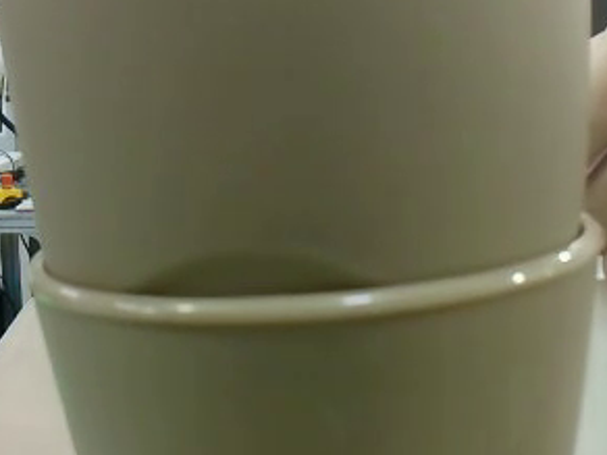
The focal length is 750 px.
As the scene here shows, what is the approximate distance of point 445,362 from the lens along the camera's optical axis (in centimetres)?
6.8

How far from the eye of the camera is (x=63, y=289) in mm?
76

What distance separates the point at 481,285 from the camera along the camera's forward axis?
0.07m

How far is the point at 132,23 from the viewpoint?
63 millimetres

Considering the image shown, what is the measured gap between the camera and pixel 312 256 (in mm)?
66

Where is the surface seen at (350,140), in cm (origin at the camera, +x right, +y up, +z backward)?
(0.4, 0.8, -6.4)

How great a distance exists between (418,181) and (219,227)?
0.02 metres

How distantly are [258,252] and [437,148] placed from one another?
0.02 m

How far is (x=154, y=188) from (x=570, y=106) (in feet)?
0.14

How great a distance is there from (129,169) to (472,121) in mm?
32

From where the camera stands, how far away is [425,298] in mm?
67

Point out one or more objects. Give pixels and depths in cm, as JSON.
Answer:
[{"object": "held brown cups", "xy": [298, 422], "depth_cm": 6.9}]

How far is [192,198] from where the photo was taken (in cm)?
6.6

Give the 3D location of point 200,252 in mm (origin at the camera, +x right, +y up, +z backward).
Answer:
(-9, -2, -68)

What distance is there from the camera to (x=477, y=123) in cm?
6.6
